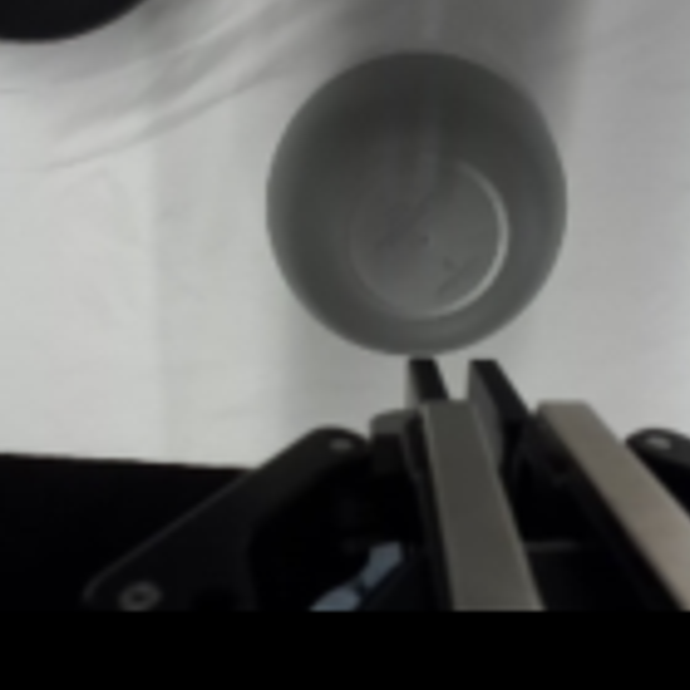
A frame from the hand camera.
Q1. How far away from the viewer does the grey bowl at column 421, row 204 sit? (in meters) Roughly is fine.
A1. 0.31 m

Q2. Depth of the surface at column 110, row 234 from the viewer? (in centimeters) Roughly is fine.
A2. 36 cm

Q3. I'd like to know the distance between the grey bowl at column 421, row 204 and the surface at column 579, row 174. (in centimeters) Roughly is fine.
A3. 11 cm

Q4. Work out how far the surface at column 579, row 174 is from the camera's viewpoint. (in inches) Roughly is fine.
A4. 14 in

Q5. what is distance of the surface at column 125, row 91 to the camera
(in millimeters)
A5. 326 mm

